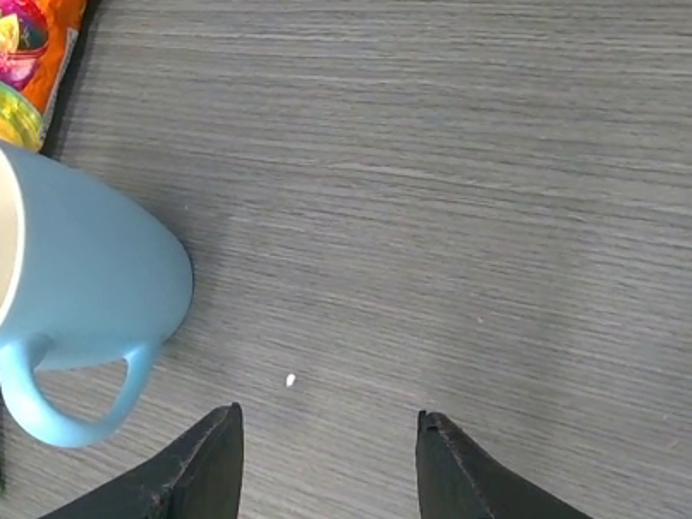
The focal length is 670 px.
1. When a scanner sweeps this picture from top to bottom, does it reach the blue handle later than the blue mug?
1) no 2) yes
2
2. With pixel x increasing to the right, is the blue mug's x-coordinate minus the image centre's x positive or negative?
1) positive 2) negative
2
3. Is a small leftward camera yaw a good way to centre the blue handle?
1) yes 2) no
1
